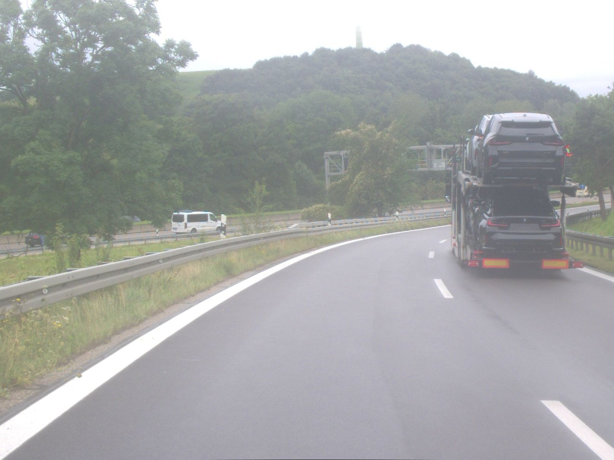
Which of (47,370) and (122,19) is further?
(122,19)

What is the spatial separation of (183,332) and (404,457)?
8053 millimetres

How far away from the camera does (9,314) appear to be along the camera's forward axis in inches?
473

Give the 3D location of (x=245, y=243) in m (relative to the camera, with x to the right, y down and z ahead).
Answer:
(-1.50, 0.33, 31.79)

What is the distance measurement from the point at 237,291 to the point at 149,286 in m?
3.90

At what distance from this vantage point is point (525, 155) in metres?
27.6

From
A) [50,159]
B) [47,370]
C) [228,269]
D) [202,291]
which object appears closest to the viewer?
[47,370]

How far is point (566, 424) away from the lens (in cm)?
956

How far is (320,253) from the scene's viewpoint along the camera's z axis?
4246cm

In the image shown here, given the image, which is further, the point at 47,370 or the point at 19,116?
the point at 19,116

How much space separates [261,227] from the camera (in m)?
38.9

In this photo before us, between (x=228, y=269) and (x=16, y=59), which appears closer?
(x=228, y=269)

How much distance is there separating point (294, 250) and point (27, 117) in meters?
19.1

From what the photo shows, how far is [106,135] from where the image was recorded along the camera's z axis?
53.4 metres

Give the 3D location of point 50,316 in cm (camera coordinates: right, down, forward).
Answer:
(-265, 88, 1364)

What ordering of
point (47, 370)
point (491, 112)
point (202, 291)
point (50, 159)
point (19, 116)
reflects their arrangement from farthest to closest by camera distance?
1. point (19, 116)
2. point (50, 159)
3. point (491, 112)
4. point (202, 291)
5. point (47, 370)

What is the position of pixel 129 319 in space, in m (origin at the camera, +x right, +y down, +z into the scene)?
(-2.18, 1.10, 16.20)

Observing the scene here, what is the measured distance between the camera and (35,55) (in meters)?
49.2

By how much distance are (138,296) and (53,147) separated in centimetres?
3218

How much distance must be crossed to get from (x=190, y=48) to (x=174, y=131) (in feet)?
20.7

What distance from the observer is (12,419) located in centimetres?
949

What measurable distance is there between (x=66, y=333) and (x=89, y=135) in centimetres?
4223

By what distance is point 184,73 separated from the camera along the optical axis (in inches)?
2240
